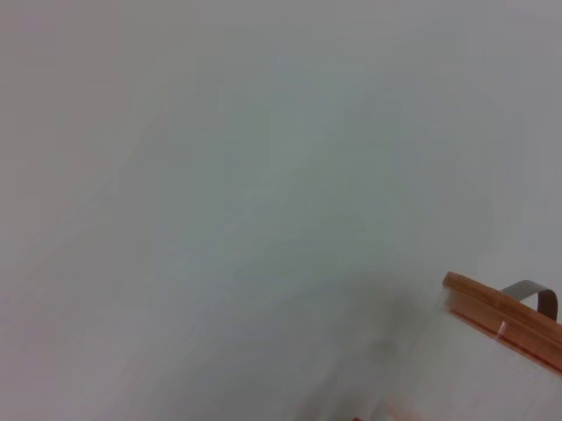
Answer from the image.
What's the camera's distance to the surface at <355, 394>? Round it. Its depth is about 21 in.
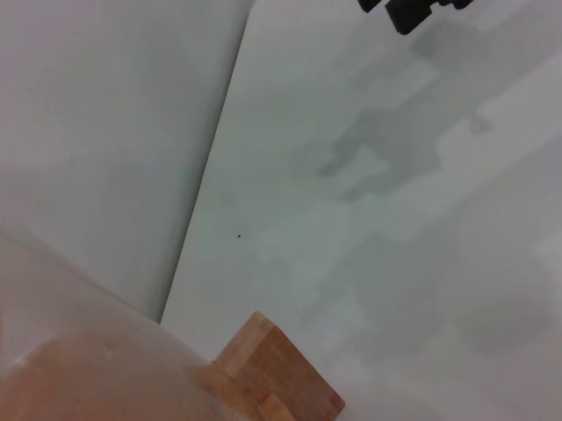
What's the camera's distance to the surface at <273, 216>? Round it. Its depth is about 18 in.
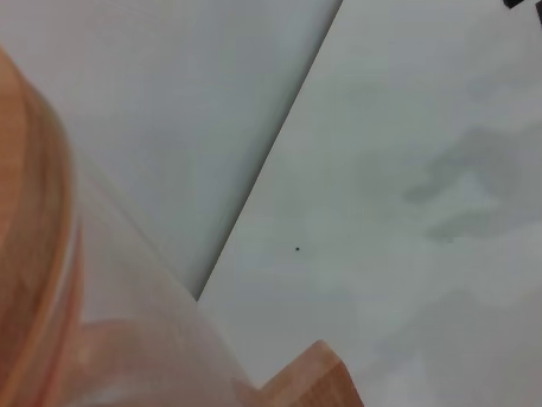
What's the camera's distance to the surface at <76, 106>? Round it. Its depth is about 15 in.
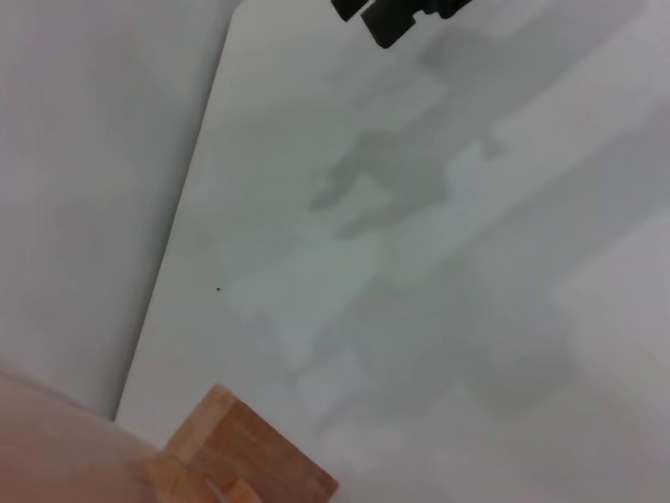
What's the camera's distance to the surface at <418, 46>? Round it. Its depth is about 20 in.
